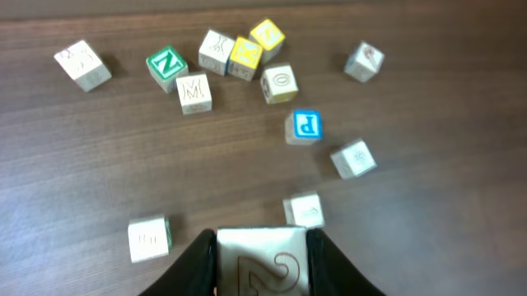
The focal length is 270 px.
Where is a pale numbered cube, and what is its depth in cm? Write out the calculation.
Position in the image: (365, 61)
Endpoints: (351, 55), (378, 70)
Size in pixels = √((378 - 351)² + (70 - 55)²) = 31 px
Actual size ≈ 3.7 cm
Distance from the camera = focal length × actual size / size in pixels = 270 × 3.7 / 31 = 32.2 cm
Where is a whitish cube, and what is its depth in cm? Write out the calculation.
Position in the image: (277, 80)
Endpoints: (273, 65), (283, 101)
Size in pixels = √((283 - 273)² + (101 - 65)²) = 37 px
Actual size ≈ 4.0 cm
Distance from the camera = focal length × actual size / size in pixels = 270 × 4.0 / 37 = 29.2 cm
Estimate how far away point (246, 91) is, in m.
0.308
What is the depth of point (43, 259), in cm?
23.5
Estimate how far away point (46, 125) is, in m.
0.259
